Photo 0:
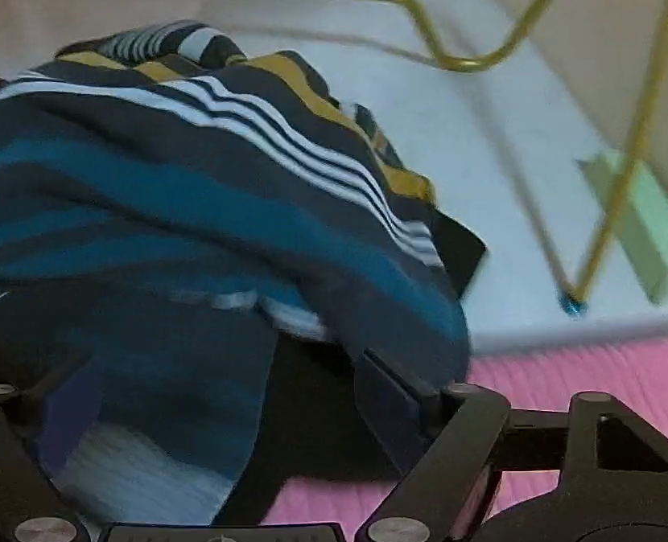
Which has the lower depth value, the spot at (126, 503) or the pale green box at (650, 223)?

the spot at (126, 503)

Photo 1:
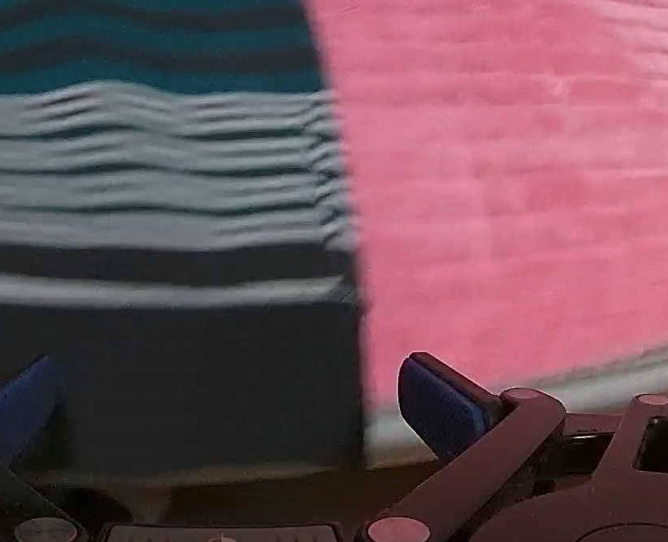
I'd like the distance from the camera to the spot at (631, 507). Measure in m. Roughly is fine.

0.07 meters

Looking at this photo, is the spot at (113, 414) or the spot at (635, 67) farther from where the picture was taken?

the spot at (635, 67)

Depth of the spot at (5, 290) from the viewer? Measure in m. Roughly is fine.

0.19 meters

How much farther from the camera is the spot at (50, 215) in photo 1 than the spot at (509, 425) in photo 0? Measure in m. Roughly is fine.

0.10 meters

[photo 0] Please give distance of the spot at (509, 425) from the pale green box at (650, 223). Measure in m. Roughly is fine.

0.57 meters

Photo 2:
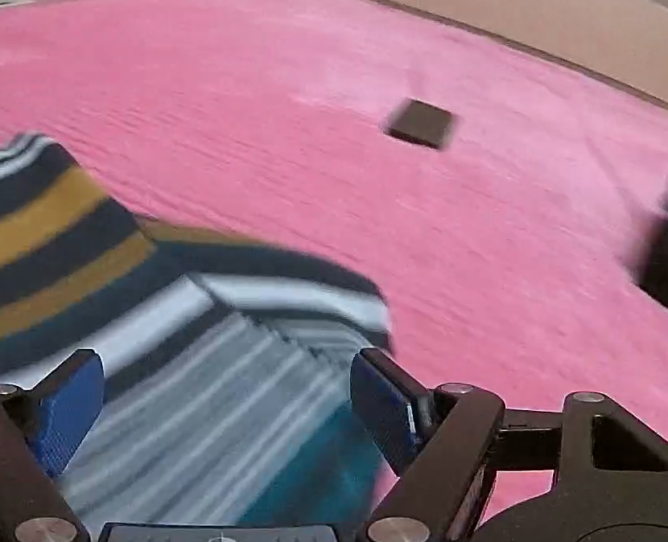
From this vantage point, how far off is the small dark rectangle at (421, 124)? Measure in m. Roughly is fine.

0.77 meters

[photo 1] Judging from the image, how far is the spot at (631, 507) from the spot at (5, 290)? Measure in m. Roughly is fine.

0.20 meters

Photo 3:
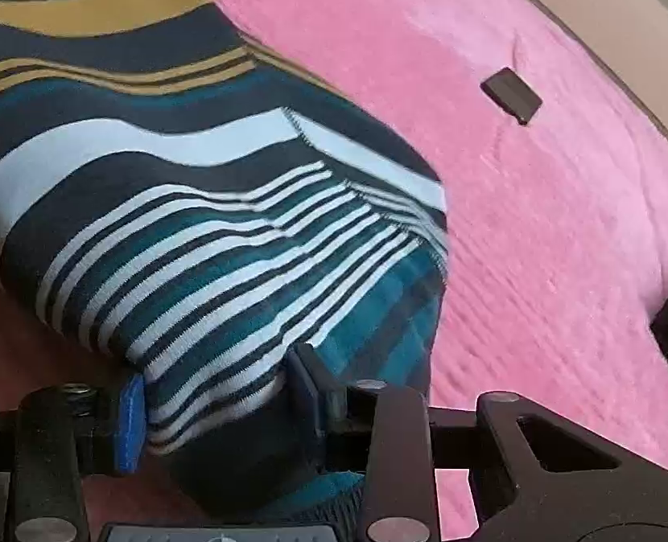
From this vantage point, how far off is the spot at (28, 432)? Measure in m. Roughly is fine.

0.08 meters

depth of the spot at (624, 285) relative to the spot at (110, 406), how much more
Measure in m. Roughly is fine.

0.47 meters

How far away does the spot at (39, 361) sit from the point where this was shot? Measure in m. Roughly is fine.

0.18 meters

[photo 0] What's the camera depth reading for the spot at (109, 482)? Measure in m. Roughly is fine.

0.30 meters

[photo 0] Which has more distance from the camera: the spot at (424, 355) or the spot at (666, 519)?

the spot at (424, 355)

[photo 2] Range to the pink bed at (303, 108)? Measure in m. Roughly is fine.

0.73 meters

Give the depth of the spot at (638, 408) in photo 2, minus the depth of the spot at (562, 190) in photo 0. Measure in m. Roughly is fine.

-0.22 meters

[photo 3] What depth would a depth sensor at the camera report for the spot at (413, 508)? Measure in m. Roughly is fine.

0.07 meters

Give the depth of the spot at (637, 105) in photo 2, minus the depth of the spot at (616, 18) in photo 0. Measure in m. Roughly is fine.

0.68 meters

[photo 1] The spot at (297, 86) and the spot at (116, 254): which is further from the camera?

the spot at (297, 86)

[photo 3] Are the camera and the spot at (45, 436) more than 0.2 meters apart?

no

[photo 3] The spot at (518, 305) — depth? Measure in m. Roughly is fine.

0.41 meters

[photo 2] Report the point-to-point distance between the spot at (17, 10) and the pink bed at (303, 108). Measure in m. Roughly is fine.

0.60 meters

